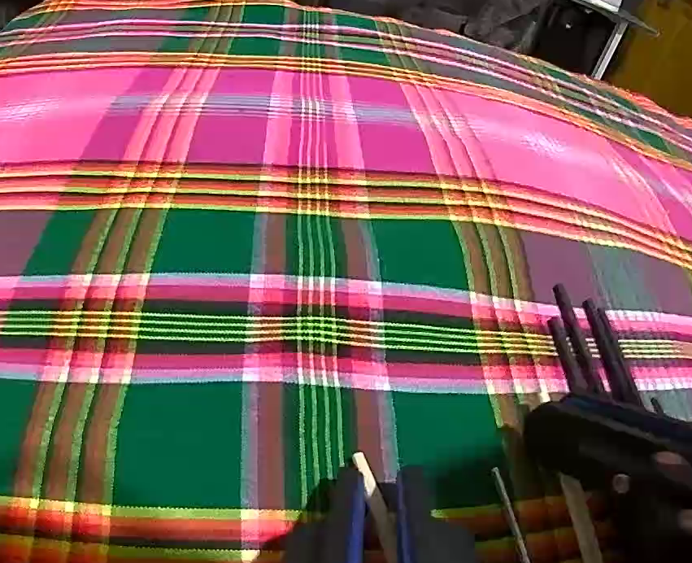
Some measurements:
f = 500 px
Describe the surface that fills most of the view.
It is a brightly coloured plaid cloth in pink, green, orange and other colours.
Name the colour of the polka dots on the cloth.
It has a plaid pattern, not polka dots
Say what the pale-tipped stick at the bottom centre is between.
Two dark gripper fingers
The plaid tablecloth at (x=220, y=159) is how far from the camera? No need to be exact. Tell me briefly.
About 20 centimeters from the camera.
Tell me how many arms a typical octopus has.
Eight
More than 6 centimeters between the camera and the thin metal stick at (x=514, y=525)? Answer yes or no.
yes
